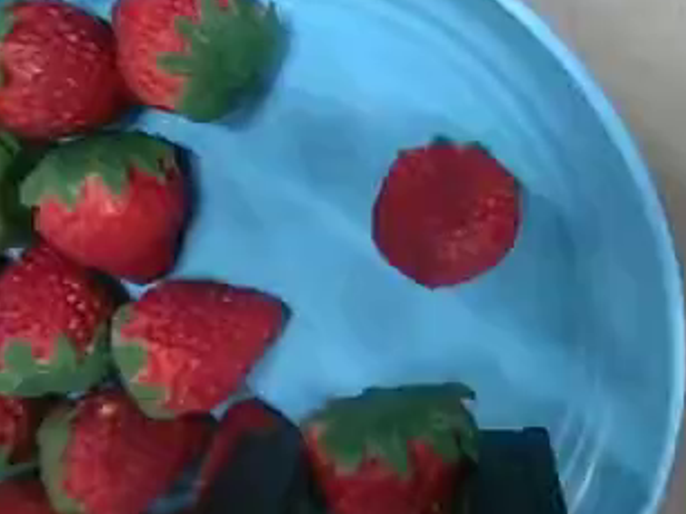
Estimate, in the real 3D scene, the distance from the point at [244, 392] to the point at [74, 150]. Report lengths in millimetres. Answer: approx. 72mm
Work out how far the point at [61, 231] is from the camera's viewpoint. Report lengths in millimetres. Answer: approx. 187mm
How far do you reckon the point at [401, 506] is from the point at [602, 246], in millimetres? Answer: approx. 74mm
If I drew a straight line from the point at [61, 231] to the point at [347, 329], how long would it be, in millimetres? Answer: approx. 68mm
Need to know the nearer one: the point at [244, 392] or the point at [81, 197]. Answer: the point at [81, 197]
Which of these is closer to the viewer: the point at [347, 329] or the point at [401, 506]? Answer: the point at [401, 506]
Please tell me the depth of the point at [74, 150] as seen from the camera. Report lengths in millimetres. Answer: approx. 186mm
